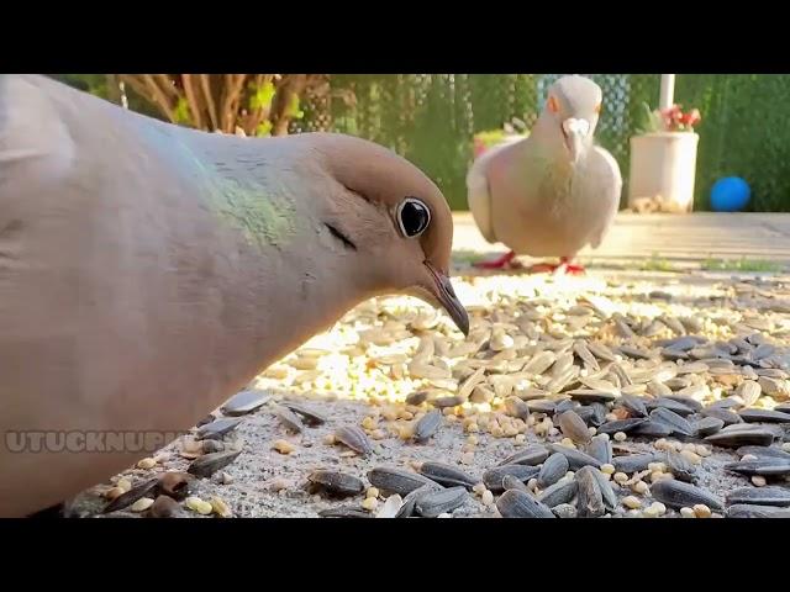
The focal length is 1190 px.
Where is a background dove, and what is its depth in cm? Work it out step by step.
Position in the image: (548, 183)
Edge pixels: (499, 267), (593, 82)
Span in pixels = sqrt((593 - 499)**2 + (267 - 82)**2) = 208 px
Real span ~ 20.0 cm
Depth = focal length * real span / span in pixels = 1190 * 20.0 / 208 = 114.4 cm
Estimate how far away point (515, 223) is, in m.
1.168
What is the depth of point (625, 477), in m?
0.711
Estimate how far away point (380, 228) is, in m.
0.676
